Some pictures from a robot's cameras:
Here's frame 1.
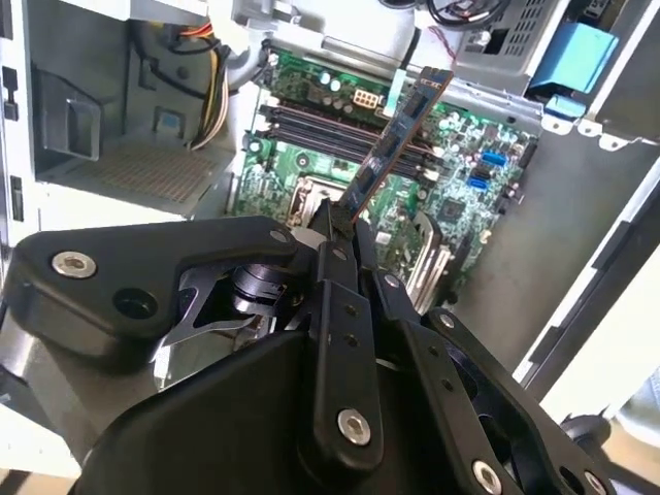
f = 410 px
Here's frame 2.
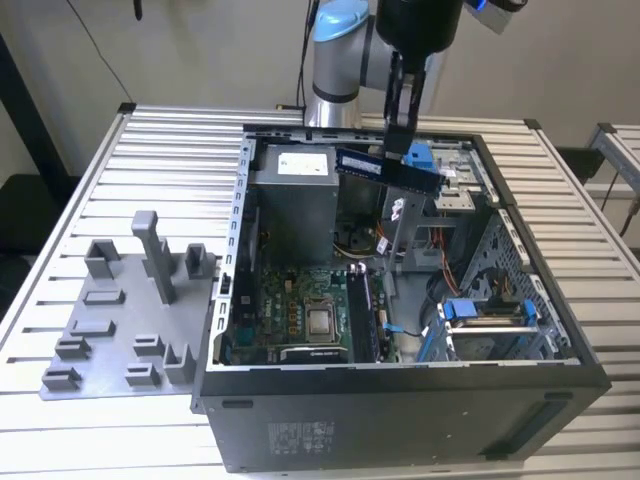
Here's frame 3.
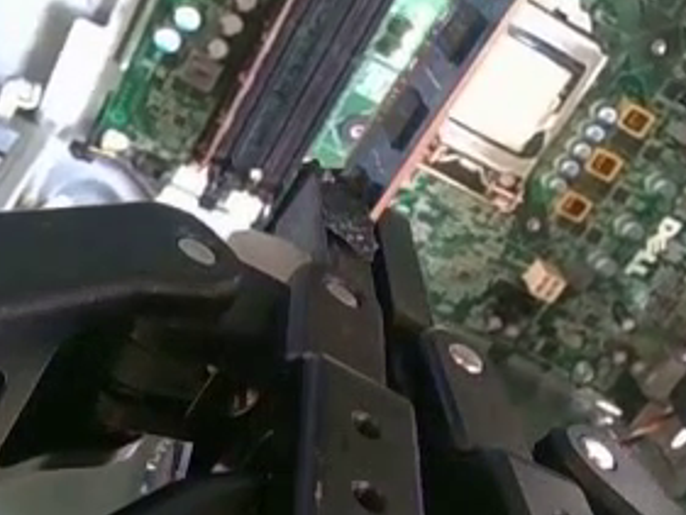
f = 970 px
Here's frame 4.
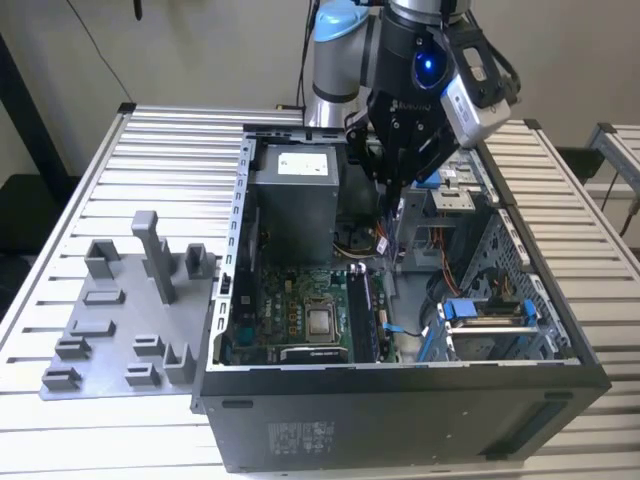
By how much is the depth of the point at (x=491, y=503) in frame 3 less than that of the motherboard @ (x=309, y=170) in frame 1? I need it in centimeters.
27.1

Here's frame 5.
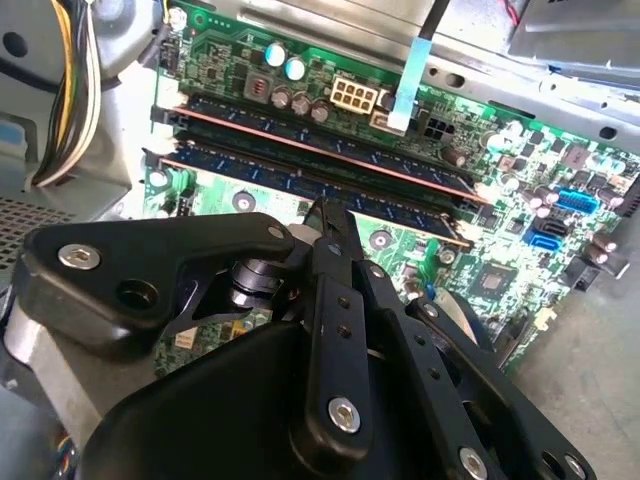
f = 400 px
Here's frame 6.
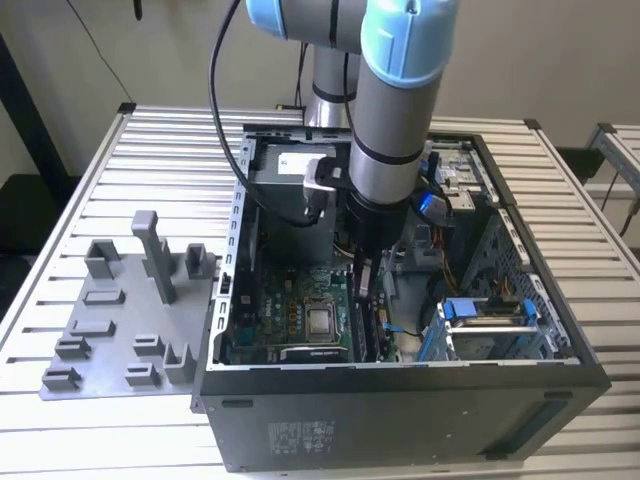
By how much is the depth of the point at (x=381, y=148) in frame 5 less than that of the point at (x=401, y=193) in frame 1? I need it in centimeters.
18.9

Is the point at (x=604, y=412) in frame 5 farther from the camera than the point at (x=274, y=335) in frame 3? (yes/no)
Yes

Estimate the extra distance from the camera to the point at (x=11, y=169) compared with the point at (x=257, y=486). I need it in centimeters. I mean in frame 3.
20.3

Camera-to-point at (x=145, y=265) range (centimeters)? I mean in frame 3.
10.4

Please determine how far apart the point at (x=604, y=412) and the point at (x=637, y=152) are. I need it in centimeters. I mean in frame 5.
13.1

